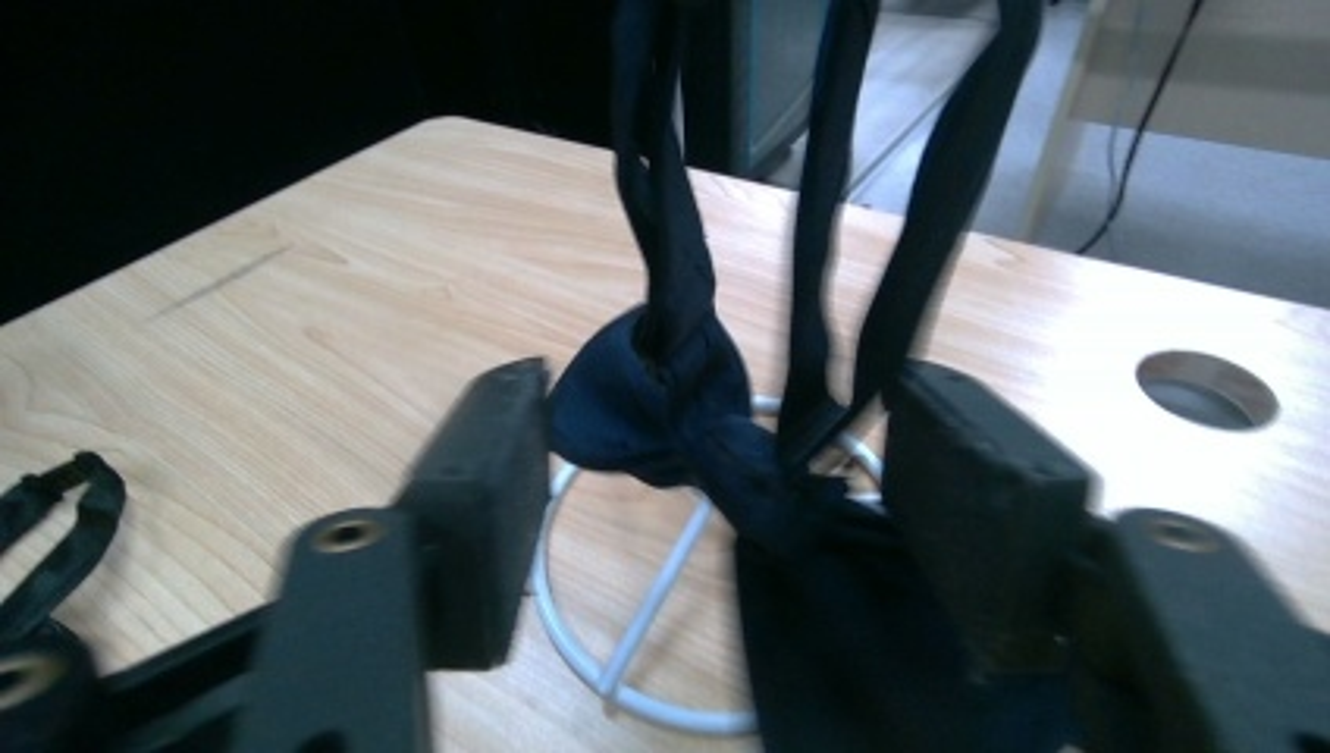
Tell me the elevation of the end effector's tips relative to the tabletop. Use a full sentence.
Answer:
To bring its tips level with the tabletop, the hand must descend 0.127 metres.
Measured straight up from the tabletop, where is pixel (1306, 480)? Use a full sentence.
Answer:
Measured up from the tabletop, pixel (1306, 480) is at 0.000 metres.
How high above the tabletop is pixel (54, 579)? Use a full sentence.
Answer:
Measured up from the tabletop, pixel (54, 579) is at 0.018 metres.
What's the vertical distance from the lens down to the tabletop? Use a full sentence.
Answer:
The lens's height over the tabletop is 0.208 metres.
